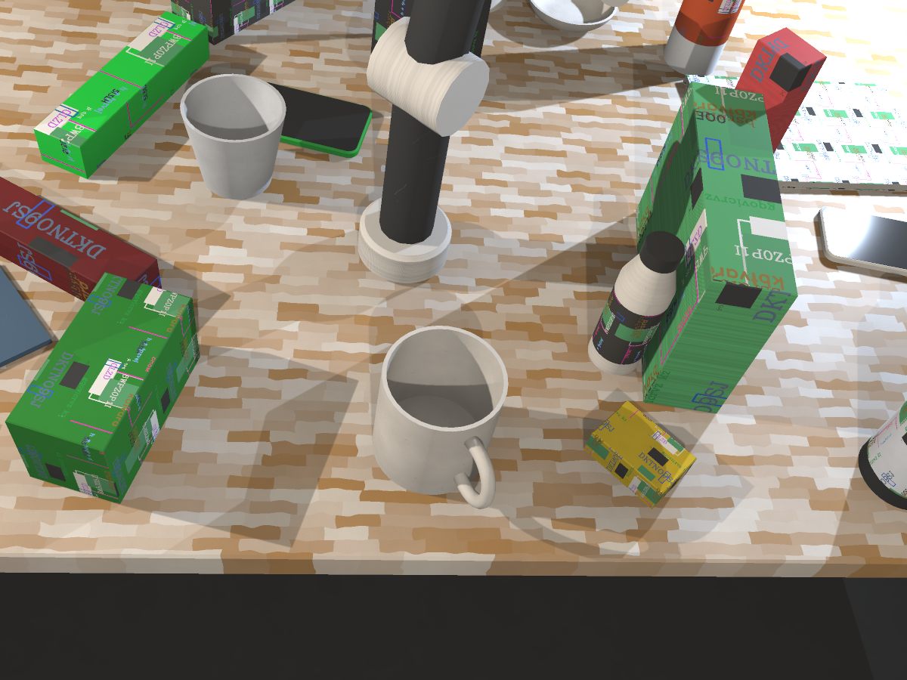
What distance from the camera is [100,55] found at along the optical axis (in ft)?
2.989

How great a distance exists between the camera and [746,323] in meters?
0.666

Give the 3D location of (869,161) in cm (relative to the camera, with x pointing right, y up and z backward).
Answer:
(43.1, 18.5, -96.8)

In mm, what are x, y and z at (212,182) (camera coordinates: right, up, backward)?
(-209, 137, -811)

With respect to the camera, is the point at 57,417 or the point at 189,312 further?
the point at 189,312

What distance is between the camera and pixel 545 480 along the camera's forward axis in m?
0.701

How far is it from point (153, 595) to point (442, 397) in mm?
1007

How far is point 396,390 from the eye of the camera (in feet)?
2.293

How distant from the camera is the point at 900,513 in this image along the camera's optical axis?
2.390 feet

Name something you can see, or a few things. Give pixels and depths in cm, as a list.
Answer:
- box [122,95]: 82.8 cm

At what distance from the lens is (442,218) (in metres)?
0.798

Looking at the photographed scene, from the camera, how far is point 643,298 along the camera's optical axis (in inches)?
27.29

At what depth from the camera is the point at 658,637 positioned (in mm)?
1608

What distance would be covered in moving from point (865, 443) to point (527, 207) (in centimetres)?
35.5

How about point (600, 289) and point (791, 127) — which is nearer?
point (600, 289)

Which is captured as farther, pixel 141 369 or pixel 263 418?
pixel 263 418

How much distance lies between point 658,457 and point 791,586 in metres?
1.164

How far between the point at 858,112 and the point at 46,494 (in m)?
0.883
